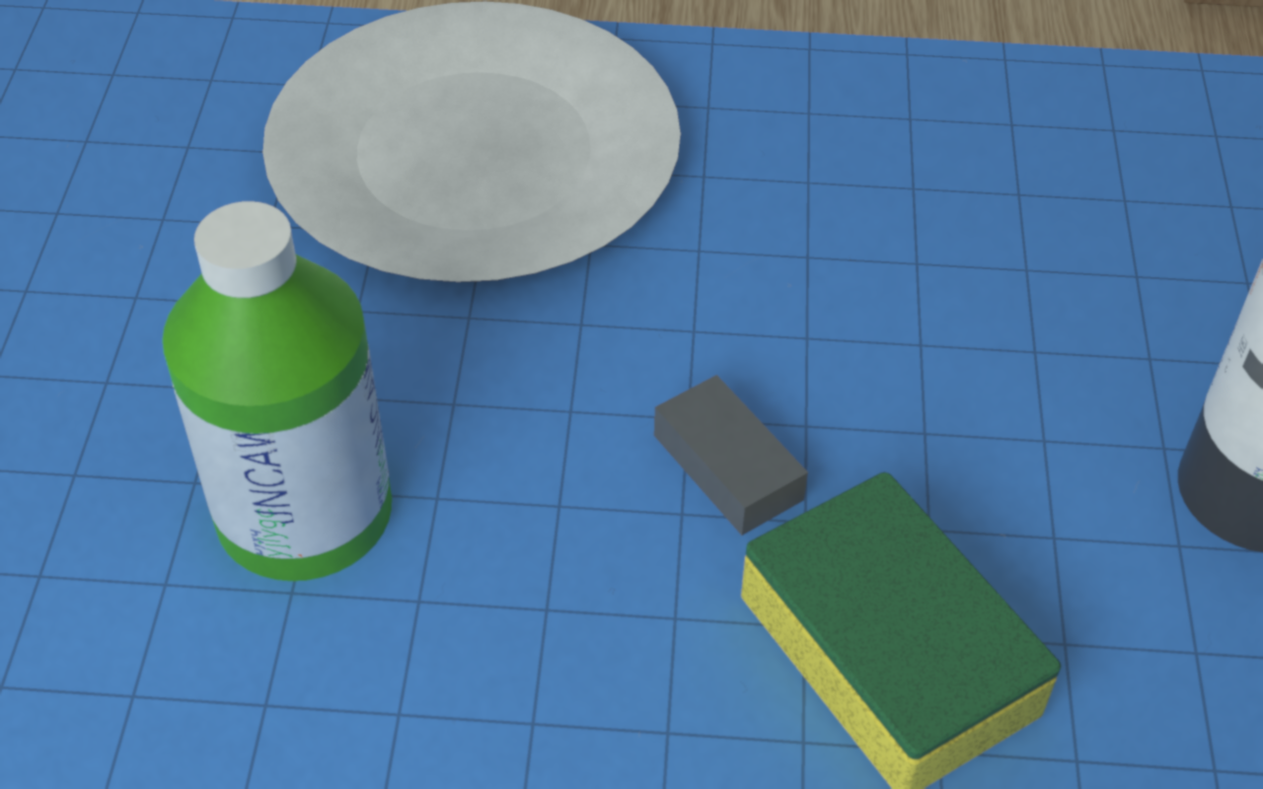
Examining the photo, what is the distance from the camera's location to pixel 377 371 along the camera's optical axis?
0.709 m

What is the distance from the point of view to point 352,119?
31.37 inches

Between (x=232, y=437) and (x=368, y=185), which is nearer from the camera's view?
(x=232, y=437)

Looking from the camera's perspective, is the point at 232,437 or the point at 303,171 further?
the point at 303,171

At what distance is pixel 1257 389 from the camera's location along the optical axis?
0.605m

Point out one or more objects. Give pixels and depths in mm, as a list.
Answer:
- block (729, 454): 661 mm
- bottle (278, 400): 566 mm

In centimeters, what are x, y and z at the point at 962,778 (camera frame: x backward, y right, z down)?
(-59.5, 11.2, 13.1)

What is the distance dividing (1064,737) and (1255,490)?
4.59 inches

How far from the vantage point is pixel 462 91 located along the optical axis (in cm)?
81.4

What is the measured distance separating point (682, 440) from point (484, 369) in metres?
0.094

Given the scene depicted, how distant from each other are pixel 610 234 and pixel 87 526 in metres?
0.242

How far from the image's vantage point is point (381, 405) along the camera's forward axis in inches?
27.46

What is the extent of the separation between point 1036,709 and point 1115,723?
3.2 centimetres

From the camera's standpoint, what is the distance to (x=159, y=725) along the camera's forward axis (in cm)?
60.5

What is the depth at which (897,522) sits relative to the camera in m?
0.622

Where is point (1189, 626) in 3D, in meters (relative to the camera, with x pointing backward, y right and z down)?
(-0.635, 0.202, 0.084)

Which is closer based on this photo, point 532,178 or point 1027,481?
point 1027,481

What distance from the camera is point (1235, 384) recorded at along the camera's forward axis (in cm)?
61.6
